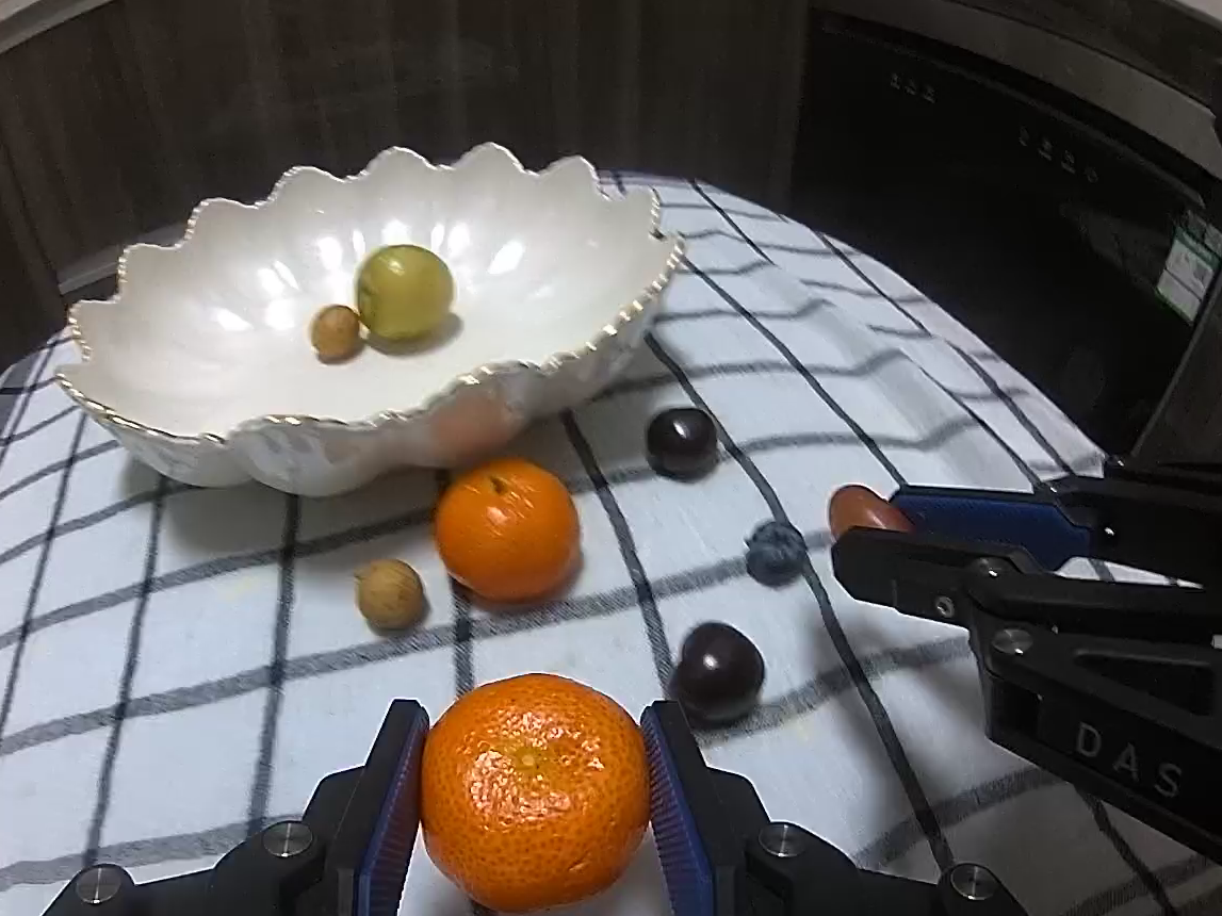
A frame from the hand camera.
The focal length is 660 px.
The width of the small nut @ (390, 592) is 2.1 centimeters.
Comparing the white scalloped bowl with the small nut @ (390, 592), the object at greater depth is the white scalloped bowl.
